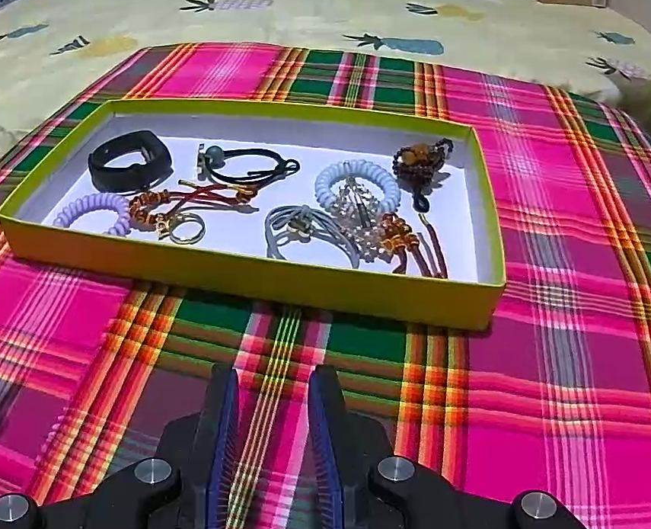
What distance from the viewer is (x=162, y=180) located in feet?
0.984

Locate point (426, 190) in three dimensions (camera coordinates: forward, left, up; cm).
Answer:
(30.1, -6.7, 4.8)

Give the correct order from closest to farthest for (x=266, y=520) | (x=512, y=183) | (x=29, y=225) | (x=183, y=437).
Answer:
(x=183, y=437), (x=266, y=520), (x=29, y=225), (x=512, y=183)

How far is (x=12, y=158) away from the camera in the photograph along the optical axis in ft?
1.070

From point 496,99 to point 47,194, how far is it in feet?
1.304

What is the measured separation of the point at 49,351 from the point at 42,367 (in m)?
0.010

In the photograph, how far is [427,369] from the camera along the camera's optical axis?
0.210 meters

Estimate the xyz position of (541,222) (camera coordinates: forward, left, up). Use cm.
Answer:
(28.9, -14.5, 2.8)

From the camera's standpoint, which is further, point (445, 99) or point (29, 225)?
point (445, 99)

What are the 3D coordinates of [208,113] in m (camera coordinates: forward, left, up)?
(0.327, 0.085, 0.112)

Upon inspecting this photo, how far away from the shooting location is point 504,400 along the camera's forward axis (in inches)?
7.83

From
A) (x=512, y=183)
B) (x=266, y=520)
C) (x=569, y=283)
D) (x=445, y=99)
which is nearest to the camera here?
(x=266, y=520)

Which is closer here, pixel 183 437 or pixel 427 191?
pixel 183 437

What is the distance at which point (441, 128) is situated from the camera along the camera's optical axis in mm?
309

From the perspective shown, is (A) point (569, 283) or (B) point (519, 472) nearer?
(B) point (519, 472)

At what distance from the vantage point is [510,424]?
19.1 cm

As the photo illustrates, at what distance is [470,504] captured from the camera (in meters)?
0.073

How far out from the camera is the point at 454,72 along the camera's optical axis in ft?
1.478

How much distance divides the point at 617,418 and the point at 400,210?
0.174 meters

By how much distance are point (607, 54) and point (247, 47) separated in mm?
835

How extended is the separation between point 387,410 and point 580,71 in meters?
0.797

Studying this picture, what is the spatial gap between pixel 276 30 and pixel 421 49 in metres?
0.252

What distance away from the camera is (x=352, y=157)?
0.326 m
